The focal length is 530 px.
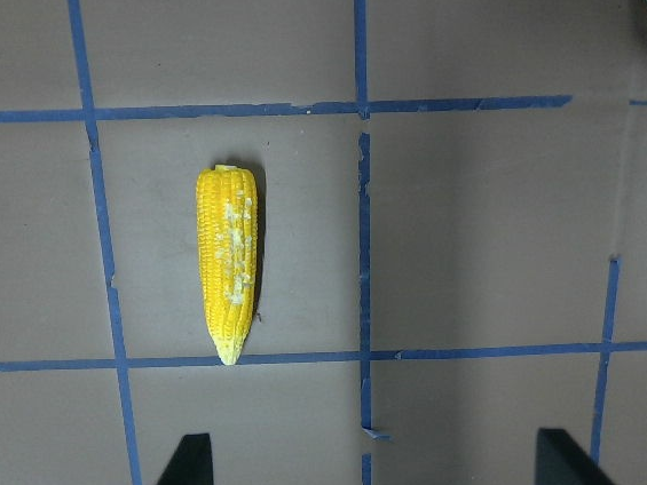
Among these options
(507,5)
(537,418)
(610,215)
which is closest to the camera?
(507,5)

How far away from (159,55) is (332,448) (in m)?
0.410

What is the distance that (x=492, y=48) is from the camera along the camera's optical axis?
1.485 ft

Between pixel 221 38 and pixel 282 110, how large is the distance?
0.076m

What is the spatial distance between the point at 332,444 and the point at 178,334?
19.4 centimetres

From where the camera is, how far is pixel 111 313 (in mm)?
507

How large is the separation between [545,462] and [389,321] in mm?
374

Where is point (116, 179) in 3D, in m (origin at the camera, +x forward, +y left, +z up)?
(0.477, 0.185, 0.057)

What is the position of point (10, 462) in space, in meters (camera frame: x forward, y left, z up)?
(0.544, 0.323, -0.228)

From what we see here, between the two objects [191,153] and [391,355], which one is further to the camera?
[391,355]

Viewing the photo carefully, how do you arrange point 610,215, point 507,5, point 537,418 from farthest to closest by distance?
point 537,418 → point 610,215 → point 507,5

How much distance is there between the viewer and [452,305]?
1.666 ft

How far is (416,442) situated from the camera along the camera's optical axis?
543 millimetres

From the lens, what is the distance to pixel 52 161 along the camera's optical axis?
472 millimetres

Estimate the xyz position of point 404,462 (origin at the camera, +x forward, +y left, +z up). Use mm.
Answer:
(549, -85, -230)

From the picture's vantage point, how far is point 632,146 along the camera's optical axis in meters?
0.473

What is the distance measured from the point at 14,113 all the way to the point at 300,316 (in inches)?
12.15

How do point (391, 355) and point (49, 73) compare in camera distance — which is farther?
point (391, 355)

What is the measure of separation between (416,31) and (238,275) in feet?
0.834

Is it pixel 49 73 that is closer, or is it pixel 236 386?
pixel 49 73

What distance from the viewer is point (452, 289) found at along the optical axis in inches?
19.84

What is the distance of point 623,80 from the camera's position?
0.460 metres

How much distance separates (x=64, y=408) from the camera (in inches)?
20.86
